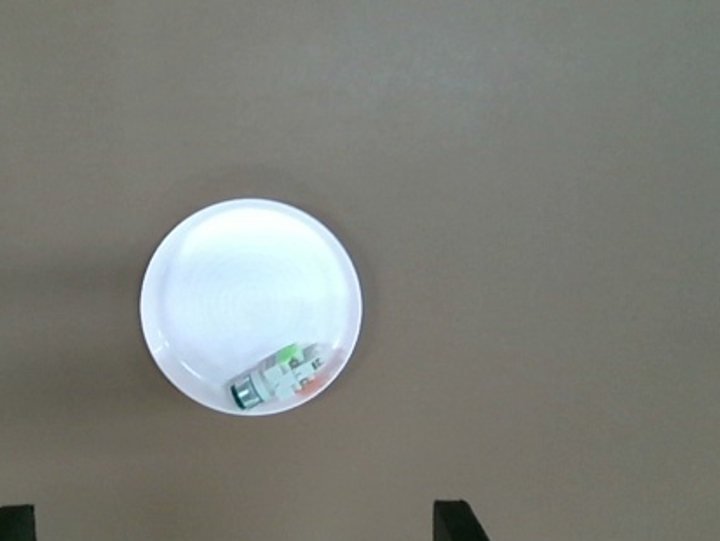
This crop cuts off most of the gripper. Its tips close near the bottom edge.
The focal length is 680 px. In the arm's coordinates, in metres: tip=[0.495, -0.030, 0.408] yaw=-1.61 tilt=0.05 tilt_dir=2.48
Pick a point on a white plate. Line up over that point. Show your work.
White plate: pixel (250, 280)
Where the gripper would land: (276, 262)
Error right in the image ~ -0.023 m
Error up in the image ~ -0.015 m
Image right, in the arm's axes = (cos(yaw), sin(yaw)) = (cos(-1.61), sin(-1.61)) = (-0.039, -0.999)
Image up, in the arm's axes = (-sin(yaw), cos(yaw)) = (0.999, -0.039)
Move = error right * image right + error up * image up = -0.023 * (-0.039, -0.999) + (-0.015) * (0.999, -0.039) = (-0.014, 0.024) m
Target = tip + move = (0.495, -0.030) + (-0.014, 0.024) = (0.481, -0.006) m
Length of the move = sqrt((-0.014)**2 + 0.024**2) = 0.028 m
Lined up before the move (within 0.02 m)? 0.028 >= 0.02, so no
